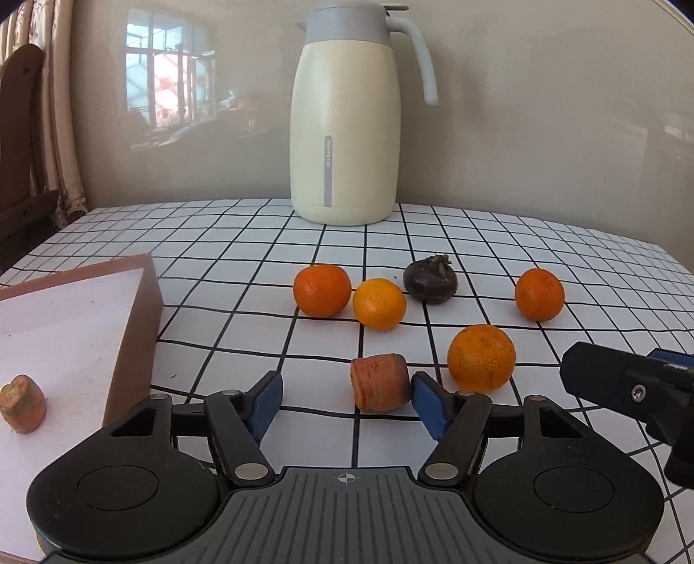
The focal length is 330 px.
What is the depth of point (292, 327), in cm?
22.3
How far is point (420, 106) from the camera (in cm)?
40.4
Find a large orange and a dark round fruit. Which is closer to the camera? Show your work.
Large orange: pixel (480, 353), depth ≈ 16.1 cm
Dark round fruit: pixel (430, 280), depth ≈ 23.9 cm
Comparison: 16.1 < 23.9
Closer to the camera: large orange
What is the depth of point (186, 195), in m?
0.50
